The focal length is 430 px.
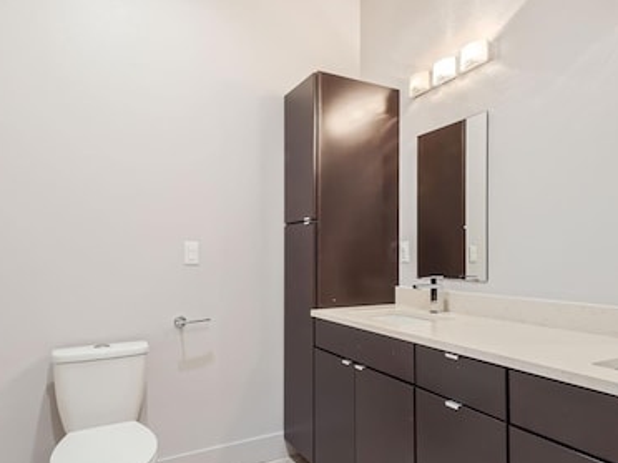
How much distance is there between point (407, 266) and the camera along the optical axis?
7.79ft

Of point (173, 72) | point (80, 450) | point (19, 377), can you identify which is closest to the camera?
point (80, 450)

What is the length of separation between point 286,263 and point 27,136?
1352mm

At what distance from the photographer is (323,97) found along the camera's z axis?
2278mm

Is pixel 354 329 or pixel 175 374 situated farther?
pixel 175 374

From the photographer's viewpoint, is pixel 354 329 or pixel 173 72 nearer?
pixel 354 329

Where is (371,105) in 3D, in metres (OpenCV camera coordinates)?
(0.35, -0.69, 2.44)

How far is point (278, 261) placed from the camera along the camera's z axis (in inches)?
97.5

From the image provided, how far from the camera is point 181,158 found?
2256 mm

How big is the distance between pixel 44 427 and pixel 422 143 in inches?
89.6

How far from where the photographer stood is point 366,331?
172cm

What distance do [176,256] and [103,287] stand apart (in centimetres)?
37

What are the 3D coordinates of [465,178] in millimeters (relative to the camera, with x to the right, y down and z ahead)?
(747, -240, 2020)

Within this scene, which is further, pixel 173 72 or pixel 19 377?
pixel 173 72

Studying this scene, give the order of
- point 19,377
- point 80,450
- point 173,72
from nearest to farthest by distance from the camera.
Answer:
point 80,450 → point 19,377 → point 173,72

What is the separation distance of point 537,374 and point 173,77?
2107 millimetres

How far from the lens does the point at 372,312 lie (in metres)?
2.13

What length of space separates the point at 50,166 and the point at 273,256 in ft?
3.77

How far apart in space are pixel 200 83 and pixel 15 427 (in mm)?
1841

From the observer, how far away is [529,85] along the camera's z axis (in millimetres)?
1763

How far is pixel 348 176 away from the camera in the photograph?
2323 mm

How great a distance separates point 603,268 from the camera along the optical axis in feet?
4.72

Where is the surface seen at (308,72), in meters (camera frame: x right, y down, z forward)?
(0.00, -0.95, 2.70)
